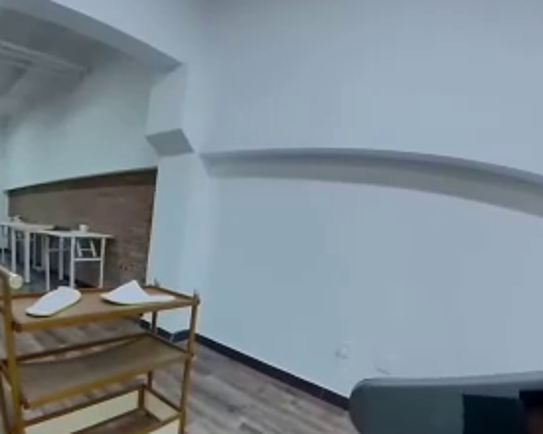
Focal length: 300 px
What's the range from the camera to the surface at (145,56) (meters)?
2.064 m
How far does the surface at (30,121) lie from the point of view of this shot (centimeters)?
423.9 cm
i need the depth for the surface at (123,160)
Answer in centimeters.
280.5 cm
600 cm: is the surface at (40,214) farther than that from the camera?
no
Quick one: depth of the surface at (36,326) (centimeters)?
51.6 cm
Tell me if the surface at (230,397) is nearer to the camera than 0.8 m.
no
